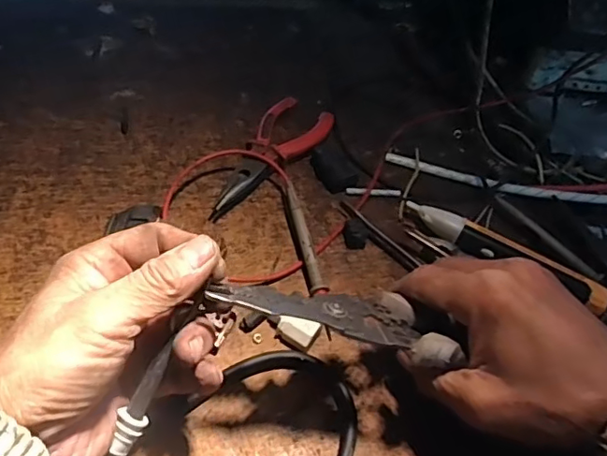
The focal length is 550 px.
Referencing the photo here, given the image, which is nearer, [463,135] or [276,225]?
[276,225]

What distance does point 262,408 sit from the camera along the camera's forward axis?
1.056 ft

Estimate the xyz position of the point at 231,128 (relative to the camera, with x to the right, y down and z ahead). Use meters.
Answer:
(-0.062, -0.085, 0.471)

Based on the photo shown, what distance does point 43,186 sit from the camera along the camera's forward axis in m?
0.402

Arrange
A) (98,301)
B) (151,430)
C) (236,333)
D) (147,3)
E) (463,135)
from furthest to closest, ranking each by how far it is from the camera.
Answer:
(147,3) > (463,135) > (236,333) > (151,430) > (98,301)

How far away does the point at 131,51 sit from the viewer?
0.519 meters

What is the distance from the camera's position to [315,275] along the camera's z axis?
0.372m

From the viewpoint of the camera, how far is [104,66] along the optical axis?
0.501 m

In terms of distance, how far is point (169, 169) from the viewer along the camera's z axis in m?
0.431

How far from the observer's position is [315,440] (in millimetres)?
315

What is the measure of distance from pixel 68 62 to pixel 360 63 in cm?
27.7

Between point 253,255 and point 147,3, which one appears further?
point 147,3

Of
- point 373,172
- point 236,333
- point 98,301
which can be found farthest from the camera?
point 373,172

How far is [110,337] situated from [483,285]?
175 millimetres

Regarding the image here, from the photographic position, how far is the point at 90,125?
44.9 centimetres

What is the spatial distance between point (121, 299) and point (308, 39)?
0.408m

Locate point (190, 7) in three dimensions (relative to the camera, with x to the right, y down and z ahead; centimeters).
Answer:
(-12.3, -23.8, 59.2)

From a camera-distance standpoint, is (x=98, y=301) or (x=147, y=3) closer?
(x=98, y=301)

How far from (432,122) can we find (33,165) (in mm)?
338

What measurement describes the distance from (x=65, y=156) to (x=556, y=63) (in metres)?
0.448

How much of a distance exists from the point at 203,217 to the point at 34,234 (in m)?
0.117

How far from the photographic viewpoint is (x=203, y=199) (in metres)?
0.417

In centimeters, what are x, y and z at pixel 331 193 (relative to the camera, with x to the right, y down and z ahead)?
(2.2, -2.7, 44.0)
